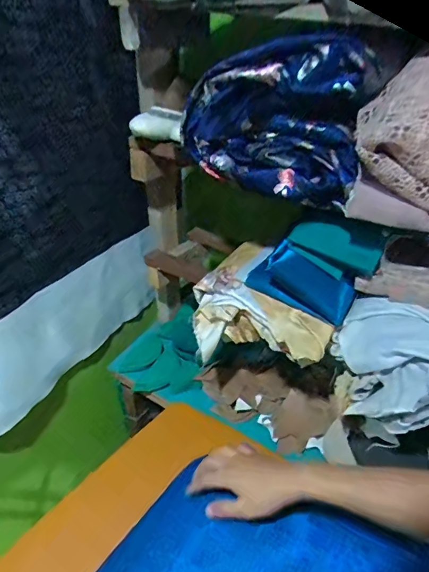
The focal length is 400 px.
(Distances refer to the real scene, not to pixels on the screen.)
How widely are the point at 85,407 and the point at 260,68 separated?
0.93 meters

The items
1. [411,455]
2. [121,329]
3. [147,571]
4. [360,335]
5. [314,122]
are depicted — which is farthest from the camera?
[121,329]

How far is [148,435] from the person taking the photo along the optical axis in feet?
2.38

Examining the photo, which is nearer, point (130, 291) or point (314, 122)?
point (314, 122)

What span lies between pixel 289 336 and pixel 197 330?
0.17m

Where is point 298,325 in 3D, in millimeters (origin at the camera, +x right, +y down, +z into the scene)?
(133, 62, 629)

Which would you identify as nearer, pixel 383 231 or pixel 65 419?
pixel 383 231

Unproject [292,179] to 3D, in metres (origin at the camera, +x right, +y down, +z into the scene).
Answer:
(0.106, -0.145, 0.540)

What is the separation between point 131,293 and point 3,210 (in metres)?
0.42

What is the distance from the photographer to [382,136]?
43.5 centimetres

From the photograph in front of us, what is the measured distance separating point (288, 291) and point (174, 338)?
1.454 ft

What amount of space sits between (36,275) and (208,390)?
42.2 cm

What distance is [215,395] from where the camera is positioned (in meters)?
0.86

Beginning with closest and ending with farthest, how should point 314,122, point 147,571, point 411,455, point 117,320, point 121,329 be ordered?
point 147,571, point 314,122, point 411,455, point 117,320, point 121,329

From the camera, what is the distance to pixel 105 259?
2.999 feet

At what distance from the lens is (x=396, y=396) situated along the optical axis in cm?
58.6

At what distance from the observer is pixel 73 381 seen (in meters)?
1.05

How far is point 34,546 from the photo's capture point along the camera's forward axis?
2.164ft

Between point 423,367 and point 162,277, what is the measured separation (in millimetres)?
547

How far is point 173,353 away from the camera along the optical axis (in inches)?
37.54

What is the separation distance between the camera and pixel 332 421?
80.1 centimetres

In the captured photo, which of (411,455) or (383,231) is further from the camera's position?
(411,455)

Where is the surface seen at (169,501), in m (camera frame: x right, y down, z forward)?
(-0.058, 0.276, 0.507)
